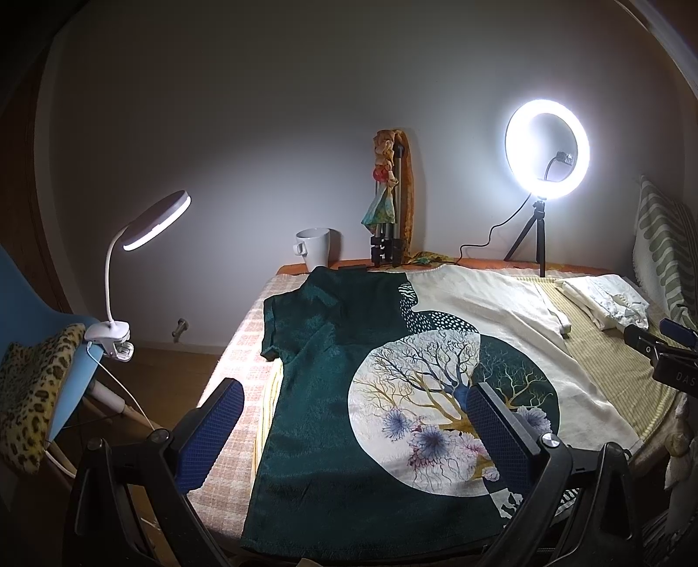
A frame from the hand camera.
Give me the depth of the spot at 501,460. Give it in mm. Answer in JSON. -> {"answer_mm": 70}
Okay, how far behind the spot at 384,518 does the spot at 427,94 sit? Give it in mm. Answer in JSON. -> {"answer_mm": 289}
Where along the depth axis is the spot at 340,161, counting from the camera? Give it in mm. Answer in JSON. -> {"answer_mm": 589}
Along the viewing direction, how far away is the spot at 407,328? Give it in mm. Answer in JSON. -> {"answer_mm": 441}
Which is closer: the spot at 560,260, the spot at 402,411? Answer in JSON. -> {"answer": "spot at 402,411"}
